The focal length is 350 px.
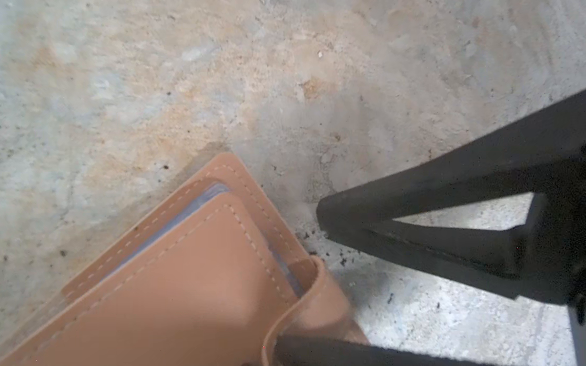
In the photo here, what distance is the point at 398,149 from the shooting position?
140 mm

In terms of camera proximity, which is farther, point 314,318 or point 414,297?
point 414,297

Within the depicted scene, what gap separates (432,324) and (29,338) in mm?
136

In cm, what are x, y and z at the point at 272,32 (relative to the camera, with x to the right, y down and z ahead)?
(-0.7, -4.6, 11.6)

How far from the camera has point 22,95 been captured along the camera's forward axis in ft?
0.28

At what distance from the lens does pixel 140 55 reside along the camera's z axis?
3.81 inches

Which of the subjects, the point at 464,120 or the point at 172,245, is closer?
the point at 172,245

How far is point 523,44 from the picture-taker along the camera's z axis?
176mm

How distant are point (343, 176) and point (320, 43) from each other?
1.77 inches

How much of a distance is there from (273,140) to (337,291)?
5.1cm

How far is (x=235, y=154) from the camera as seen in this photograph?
10.3 centimetres

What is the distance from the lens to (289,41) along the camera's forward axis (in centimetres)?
11.8

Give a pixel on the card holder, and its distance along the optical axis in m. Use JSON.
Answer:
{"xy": [161, 323], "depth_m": 0.098}

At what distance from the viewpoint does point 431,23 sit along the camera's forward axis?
14.9 cm

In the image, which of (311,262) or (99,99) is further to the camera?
(311,262)

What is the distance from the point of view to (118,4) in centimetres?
9.4

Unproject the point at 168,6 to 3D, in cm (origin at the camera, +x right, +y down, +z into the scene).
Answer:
(-3.7, -4.9, 10.0)

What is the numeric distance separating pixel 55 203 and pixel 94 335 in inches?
1.34
